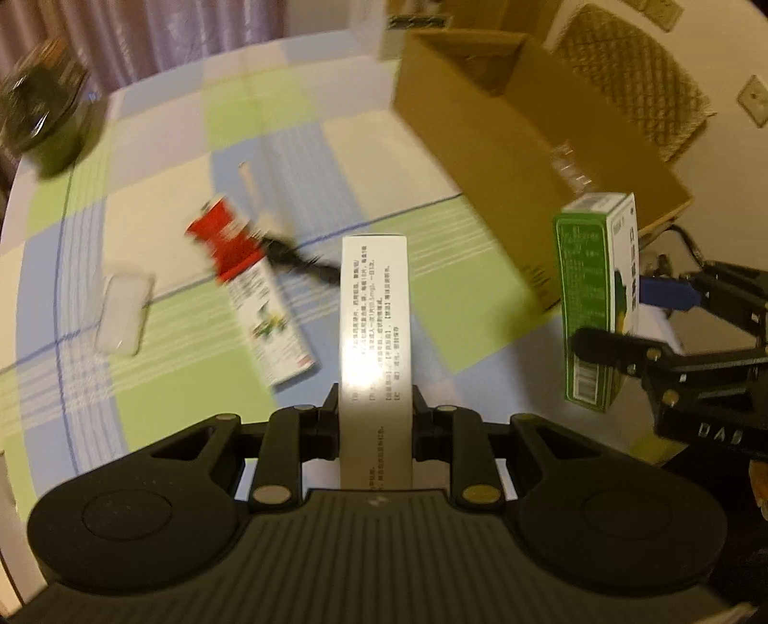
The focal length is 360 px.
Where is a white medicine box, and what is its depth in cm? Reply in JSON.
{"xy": [375, 336], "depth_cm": 12.1}
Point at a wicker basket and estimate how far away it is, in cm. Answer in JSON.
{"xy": [633, 81], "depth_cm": 53.2}
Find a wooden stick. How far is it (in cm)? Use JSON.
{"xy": [250, 185], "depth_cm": 36.2}
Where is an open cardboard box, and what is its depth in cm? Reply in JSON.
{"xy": [519, 159], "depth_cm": 28.1}
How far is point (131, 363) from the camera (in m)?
0.270
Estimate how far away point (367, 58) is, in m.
0.499
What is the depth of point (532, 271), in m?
0.332
